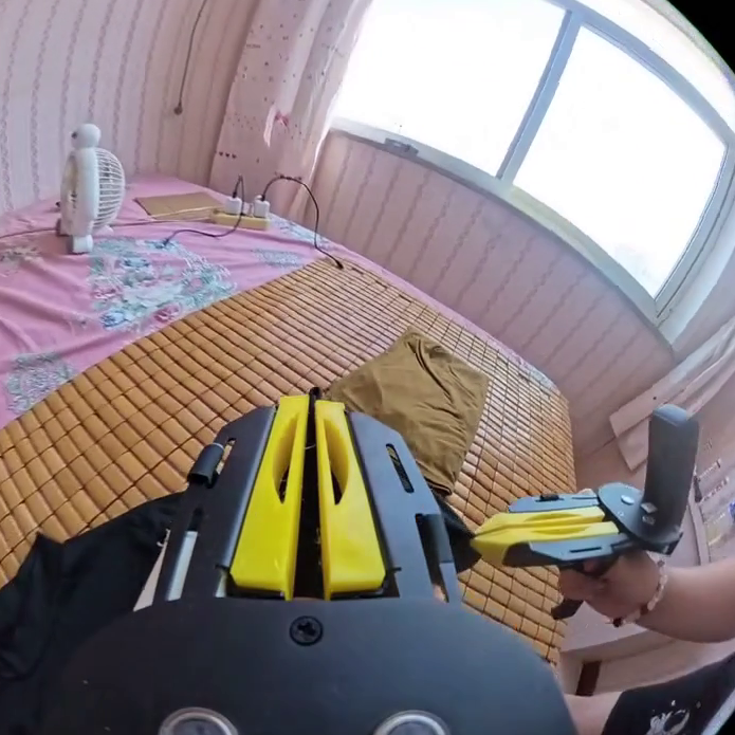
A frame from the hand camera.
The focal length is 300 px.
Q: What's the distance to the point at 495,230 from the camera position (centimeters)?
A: Its depth is about 130.7 cm.
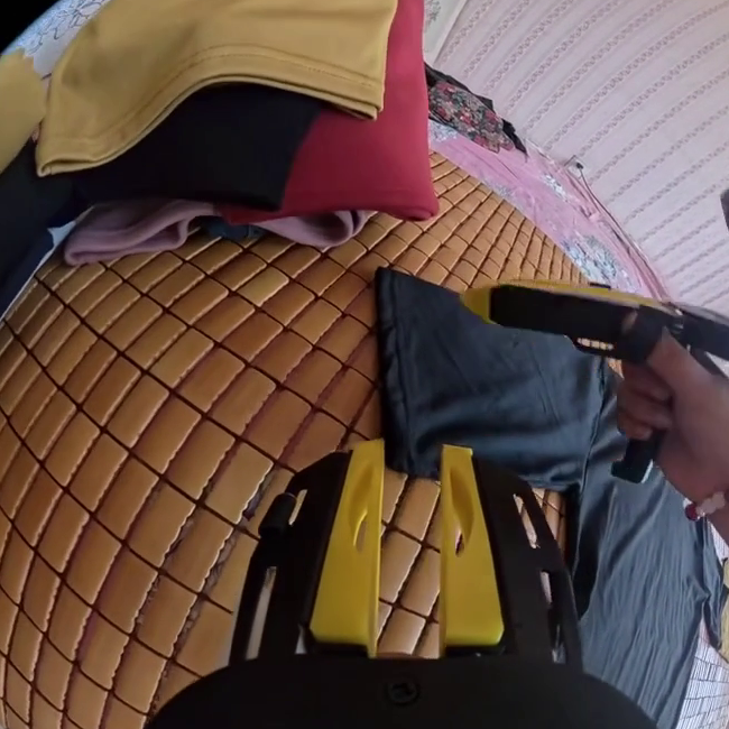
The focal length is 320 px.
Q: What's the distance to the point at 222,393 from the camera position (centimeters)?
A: Its depth is about 19.7 cm.
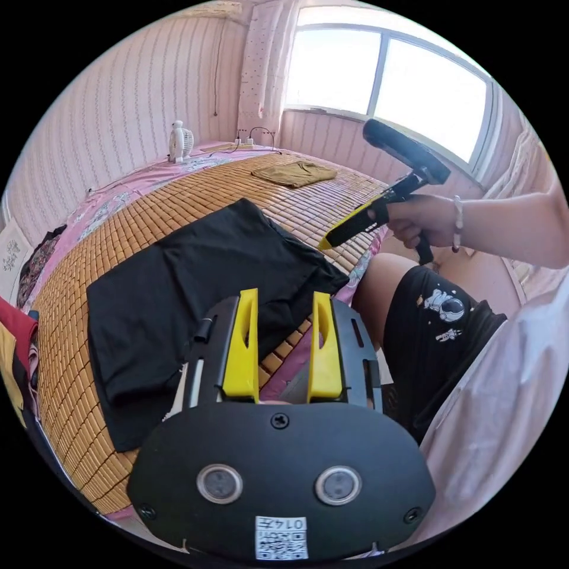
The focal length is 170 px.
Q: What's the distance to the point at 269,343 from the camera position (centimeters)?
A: Its depth is about 24.2 cm.
